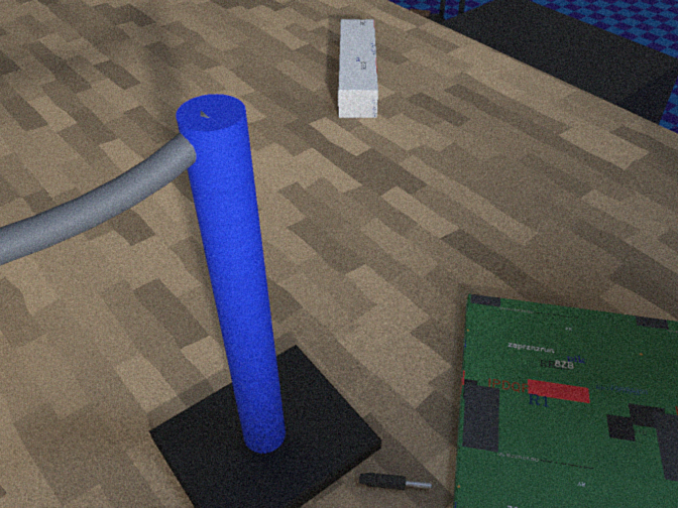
Please report the distance between the lens and the box seen at (357, 70). (Unit: centimeters)
77.1
How far does the box seen at (357, 70) sit from the point at (669, 491)? (Unit: centimeters)
54.9
Find the depth of the plug seen at (389, 481). (Unit: centimeters)
43.0
For the point at (548, 402) and the point at (3, 305), whose distance to the camera is larger?
point at (3, 305)
Which one is closer up, the point at (669, 491) or the point at (242, 109)?
point at (242, 109)
